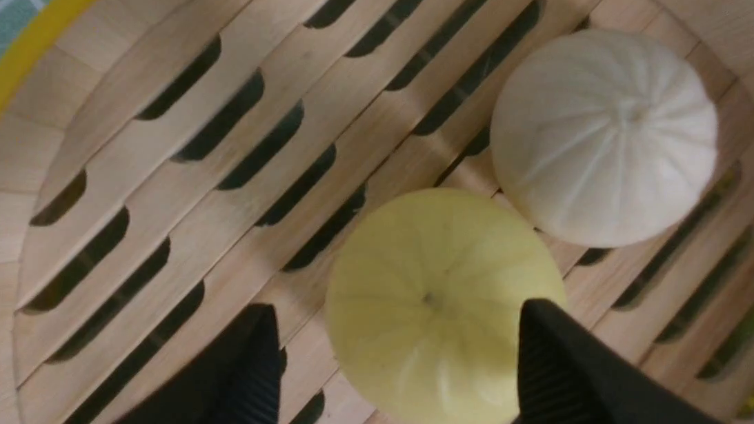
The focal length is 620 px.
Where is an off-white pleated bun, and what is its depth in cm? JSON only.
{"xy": [606, 134], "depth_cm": 13.7}
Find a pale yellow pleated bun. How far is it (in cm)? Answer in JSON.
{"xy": [441, 300], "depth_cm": 13.3}
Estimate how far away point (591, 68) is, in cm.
14.3
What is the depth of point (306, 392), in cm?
16.4
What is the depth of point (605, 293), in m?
0.171
